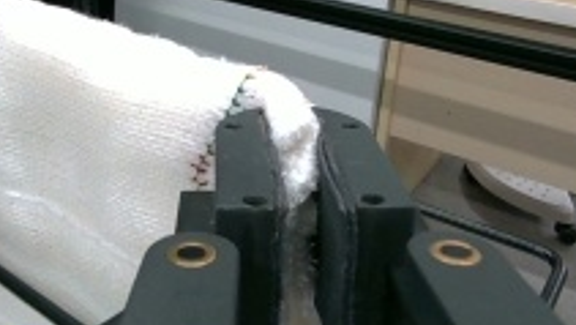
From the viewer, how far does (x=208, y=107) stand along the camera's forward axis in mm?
116

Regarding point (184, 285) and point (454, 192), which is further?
point (454, 192)

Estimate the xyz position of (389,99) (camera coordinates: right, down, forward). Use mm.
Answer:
(239, -153, 1451)

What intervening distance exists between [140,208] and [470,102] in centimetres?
129.8

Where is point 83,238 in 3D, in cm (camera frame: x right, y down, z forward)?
(-5.6, 2.1, 16.0)

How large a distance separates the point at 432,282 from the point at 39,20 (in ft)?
0.413

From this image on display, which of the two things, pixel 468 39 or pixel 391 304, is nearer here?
pixel 391 304

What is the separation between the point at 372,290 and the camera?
0.081m

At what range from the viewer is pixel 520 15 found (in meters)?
1.165

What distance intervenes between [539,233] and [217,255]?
5.868 ft

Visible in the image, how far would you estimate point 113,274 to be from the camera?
6.23 inches

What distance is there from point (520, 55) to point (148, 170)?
0.878 metres

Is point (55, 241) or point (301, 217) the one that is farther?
point (55, 241)

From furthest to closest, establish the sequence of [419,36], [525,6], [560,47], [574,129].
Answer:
1. [574,129]
2. [525,6]
3. [419,36]
4. [560,47]

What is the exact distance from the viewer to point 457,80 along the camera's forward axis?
135.0 cm

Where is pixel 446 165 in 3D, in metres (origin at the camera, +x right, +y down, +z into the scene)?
(0.513, 0.005, 2.008)

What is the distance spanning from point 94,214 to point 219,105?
0.202 ft

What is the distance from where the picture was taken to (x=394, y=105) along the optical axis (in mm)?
1459

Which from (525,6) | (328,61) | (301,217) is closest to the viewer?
(301,217)

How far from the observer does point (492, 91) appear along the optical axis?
4.314 ft

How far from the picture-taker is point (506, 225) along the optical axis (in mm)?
1736

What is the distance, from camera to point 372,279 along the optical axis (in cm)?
8.1

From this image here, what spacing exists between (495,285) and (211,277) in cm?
3.0
